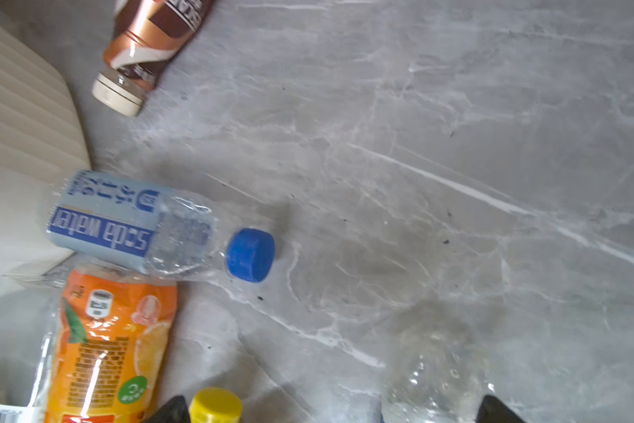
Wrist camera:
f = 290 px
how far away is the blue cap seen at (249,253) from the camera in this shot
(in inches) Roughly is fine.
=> 7 inches.
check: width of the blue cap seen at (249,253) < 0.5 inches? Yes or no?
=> No.
